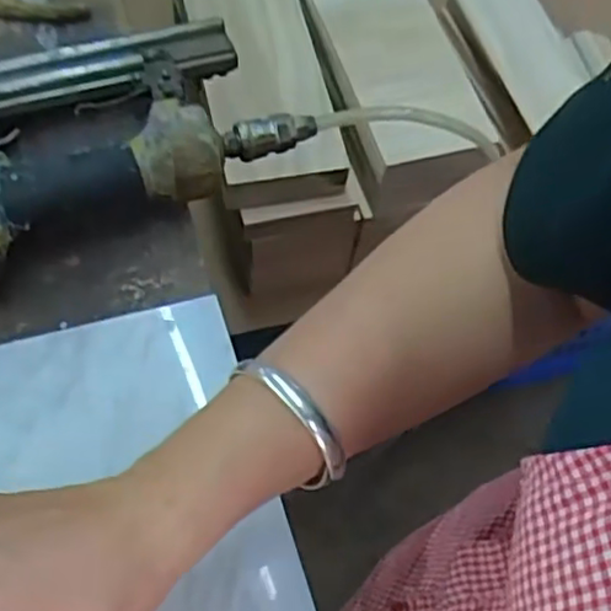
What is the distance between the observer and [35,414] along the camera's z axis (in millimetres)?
389

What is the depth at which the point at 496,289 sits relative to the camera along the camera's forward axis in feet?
1.054

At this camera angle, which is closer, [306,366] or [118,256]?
[306,366]

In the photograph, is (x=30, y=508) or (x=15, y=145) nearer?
(x=30, y=508)

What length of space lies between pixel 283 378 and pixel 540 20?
759mm

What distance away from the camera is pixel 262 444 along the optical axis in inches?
11.09

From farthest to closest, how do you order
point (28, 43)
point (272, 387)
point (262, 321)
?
point (262, 321) → point (28, 43) → point (272, 387)

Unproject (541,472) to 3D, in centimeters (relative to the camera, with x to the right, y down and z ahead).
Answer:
(6.7, 4.8, 22.1)

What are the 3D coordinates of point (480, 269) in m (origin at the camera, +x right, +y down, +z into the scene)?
(0.069, -0.013, 0.319)

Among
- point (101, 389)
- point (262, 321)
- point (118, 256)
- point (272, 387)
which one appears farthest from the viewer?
point (262, 321)

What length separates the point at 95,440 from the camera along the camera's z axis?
394 mm

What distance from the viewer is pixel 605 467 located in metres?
0.197

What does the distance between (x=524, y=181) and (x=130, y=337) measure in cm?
22.1

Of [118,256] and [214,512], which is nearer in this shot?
[214,512]

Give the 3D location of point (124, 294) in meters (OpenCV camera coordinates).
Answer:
(-0.106, -0.006, 0.446)

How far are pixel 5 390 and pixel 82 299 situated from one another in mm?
75

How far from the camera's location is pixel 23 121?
18.84 inches

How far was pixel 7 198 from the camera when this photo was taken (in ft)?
1.362

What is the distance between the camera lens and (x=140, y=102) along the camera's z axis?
489 millimetres

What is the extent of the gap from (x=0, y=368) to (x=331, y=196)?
344mm

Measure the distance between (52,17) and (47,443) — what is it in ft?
1.009

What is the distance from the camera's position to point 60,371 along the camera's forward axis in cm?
40.3

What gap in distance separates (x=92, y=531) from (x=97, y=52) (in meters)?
0.338
